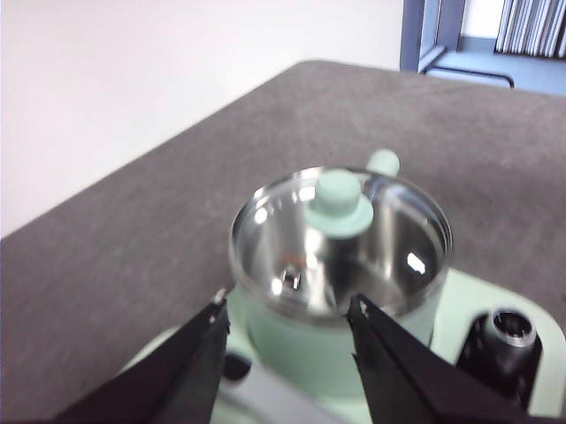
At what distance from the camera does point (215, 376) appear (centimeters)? 11 centimeters
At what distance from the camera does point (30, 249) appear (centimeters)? 53 centimeters
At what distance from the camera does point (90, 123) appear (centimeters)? 61 centimeters
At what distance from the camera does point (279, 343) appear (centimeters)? 27 centimeters
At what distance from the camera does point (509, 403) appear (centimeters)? 7 centimeters
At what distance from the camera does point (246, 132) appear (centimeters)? 73 centimeters
